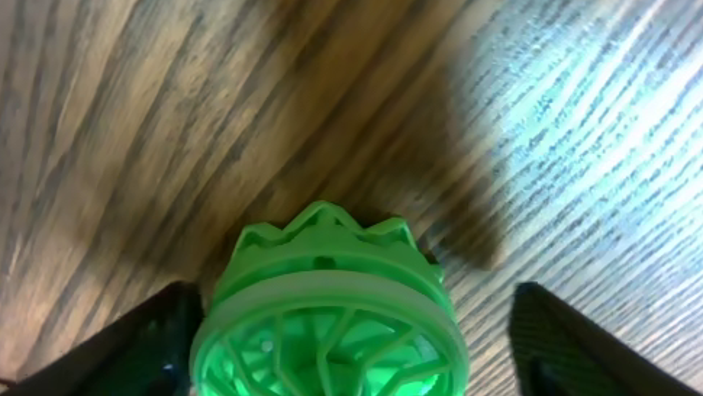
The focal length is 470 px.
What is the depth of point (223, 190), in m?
0.09
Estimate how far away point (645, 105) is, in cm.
8.6
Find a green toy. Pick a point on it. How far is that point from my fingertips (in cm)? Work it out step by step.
Where the fingertips would meet: at (346, 308), depth ≈ 9.5 cm
Green toy: at (331, 325), depth ≈ 7.8 cm
Forward = object depth - fingertip depth = 7.8 - 9.5 = -1.7 cm
Right of the fingertips ≈ -0.3 cm
Down from the fingertips ≈ -0.3 cm
Total distance = √(forward² + right² + down²) = √((-1.7)² + (-0.3)² + (-0.3)²) = 1.8 cm
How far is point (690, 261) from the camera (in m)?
0.10
